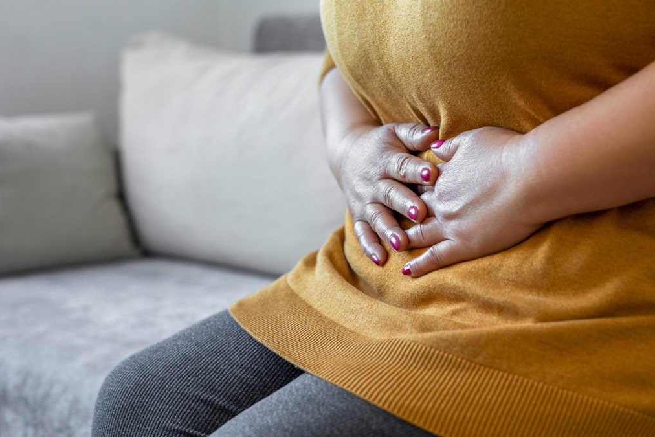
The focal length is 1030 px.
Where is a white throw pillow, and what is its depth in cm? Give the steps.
Pixel: (225, 153)
Edge pixels: (138, 37), (301, 256)
Size in the image = sqrt((301 - 138)**2 + (256 - 37)**2) = 273 px
True size ~ 53.0 cm
Distance from the camera = focal length * true size / size in the image = 1030 * 53.0 / 273 = 200.0 cm
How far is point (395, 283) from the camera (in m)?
1.13
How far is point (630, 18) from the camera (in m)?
0.98
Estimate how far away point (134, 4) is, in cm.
261.1
